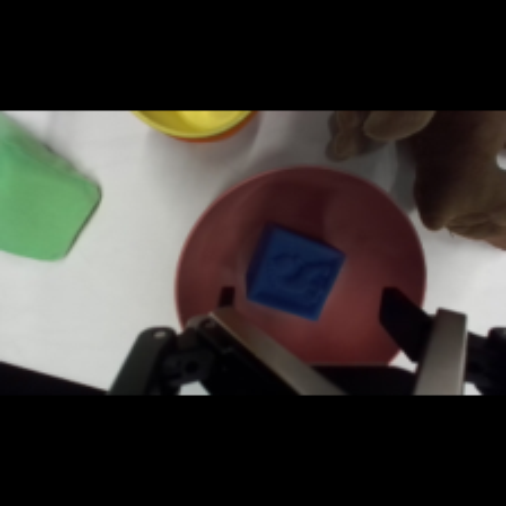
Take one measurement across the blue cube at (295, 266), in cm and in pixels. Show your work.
True span ≈ 6.3 cm
Edges: (279, 309), (307, 235)
Apparent span = √((307 − 279)² + (309 − 235)²) = 79 px
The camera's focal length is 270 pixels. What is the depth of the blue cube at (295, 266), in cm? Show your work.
Depth = focal length × true span ÷ apparent span = 270 × 6.3 ÷ 79 = 21.5 cm
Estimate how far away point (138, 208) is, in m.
0.233
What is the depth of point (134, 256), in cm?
24.3
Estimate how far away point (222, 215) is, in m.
0.203
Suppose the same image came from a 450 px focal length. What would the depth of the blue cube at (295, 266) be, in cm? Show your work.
Depth = focal length × true span ÷ apparent span = 450 × 6.3 ÷ 79 = 35.9 cm
